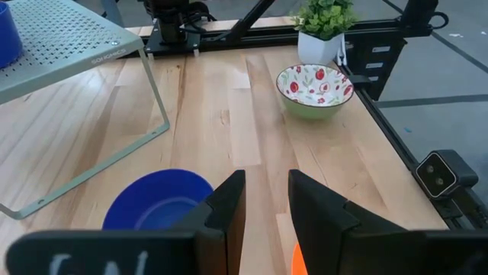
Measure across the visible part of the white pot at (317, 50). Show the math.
Real size: about 7.8 cm
Edge pixels: (298, 47), (337, 49)
Size in pixels = sqrt((337 - 298)^2 + (49 - 47)^2) = 39 px
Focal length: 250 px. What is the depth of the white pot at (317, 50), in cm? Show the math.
Depth = focal length * real size / size in pixels = 250 * 7.8 / 39 = 50.0 cm
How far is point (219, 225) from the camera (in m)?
0.061
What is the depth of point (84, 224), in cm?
29.5
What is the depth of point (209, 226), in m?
0.061
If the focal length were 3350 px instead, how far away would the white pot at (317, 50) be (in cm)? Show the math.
Depth = focal length * real size / size in pixels = 3350 * 7.8 / 39 = 670.0 cm
